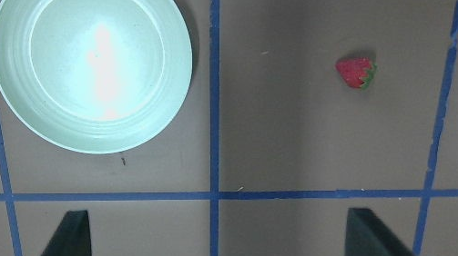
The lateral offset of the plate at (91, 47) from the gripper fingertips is 11.4 centimeters to the left.
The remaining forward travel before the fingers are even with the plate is 28.3 centimeters.
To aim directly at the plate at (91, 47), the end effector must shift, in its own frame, up.
